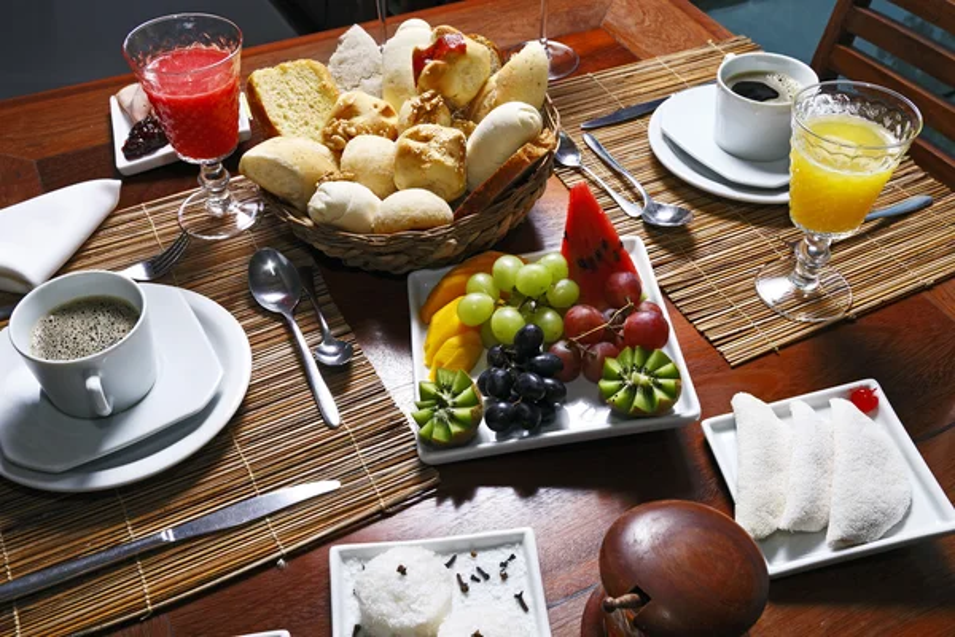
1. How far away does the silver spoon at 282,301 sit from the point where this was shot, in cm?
~100.6 centimetres
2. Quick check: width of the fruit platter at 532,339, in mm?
~183 millimetres
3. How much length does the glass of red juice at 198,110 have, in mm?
~186 millimetres
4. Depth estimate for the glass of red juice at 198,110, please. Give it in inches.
~40.5 inches
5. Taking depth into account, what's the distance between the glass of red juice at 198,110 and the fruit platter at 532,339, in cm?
~33.8 centimetres
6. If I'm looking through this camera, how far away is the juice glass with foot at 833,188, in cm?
~96.0 centimetres
